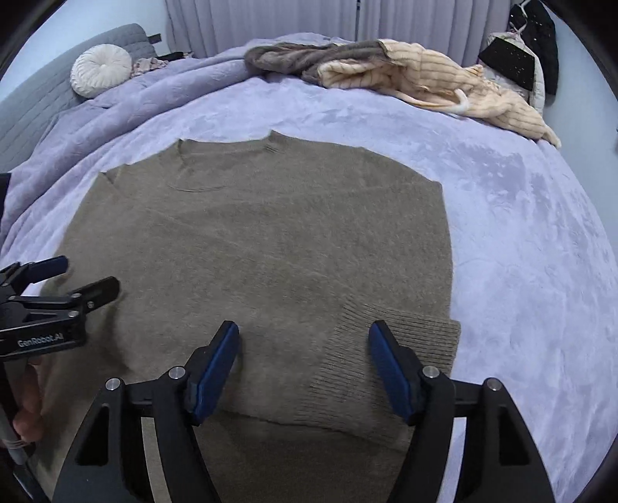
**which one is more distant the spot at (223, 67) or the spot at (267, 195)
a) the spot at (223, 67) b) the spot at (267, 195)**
a

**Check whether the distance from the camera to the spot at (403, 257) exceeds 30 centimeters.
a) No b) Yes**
a

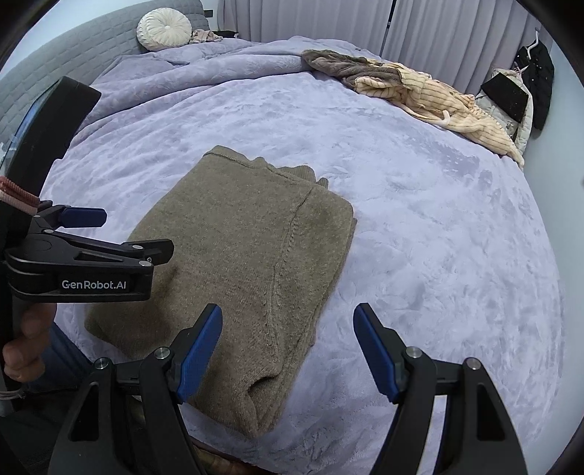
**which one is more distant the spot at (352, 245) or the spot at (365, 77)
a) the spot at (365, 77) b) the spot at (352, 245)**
a

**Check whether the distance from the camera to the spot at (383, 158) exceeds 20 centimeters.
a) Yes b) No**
a

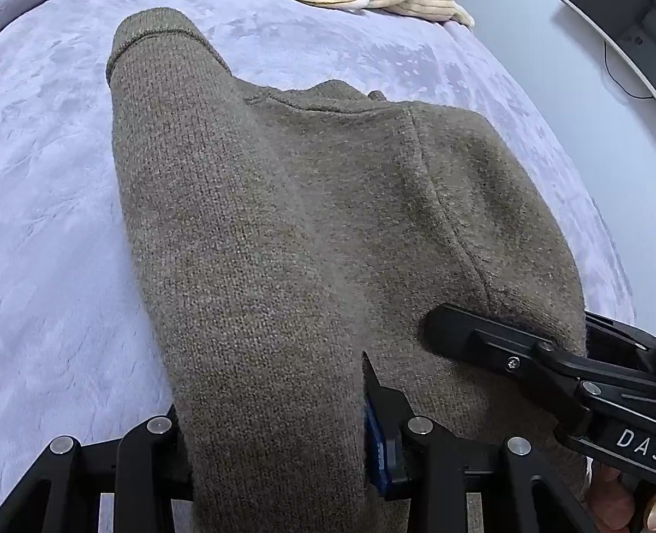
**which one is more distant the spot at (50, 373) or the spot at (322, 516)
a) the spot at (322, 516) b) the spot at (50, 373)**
b

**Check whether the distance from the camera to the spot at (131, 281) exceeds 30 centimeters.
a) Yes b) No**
b

